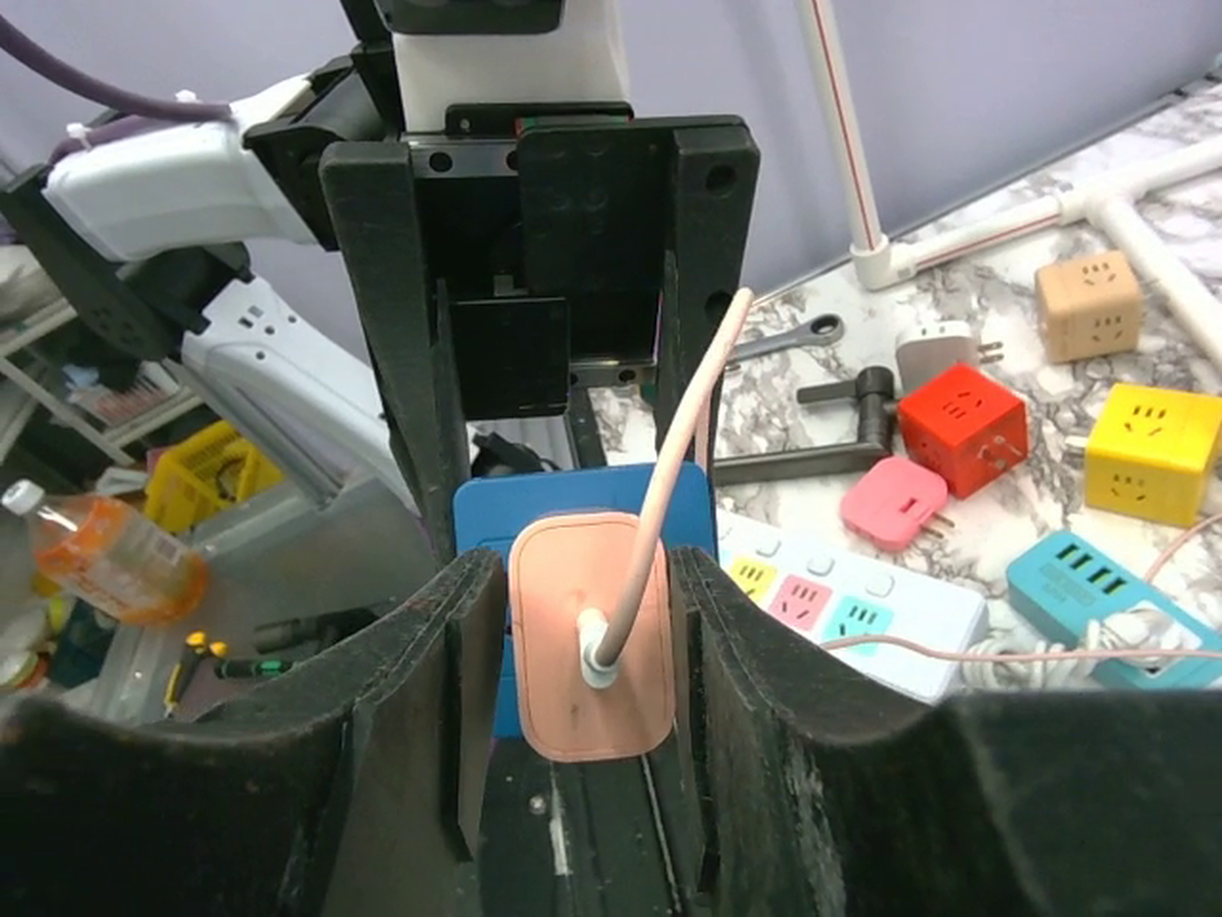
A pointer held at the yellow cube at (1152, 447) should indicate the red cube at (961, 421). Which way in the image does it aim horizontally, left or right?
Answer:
left
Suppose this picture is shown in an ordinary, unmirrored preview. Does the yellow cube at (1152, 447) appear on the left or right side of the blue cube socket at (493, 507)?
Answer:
right
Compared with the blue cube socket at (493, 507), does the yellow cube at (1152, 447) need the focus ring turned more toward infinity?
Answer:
yes
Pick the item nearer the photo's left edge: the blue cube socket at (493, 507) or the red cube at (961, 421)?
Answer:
the blue cube socket
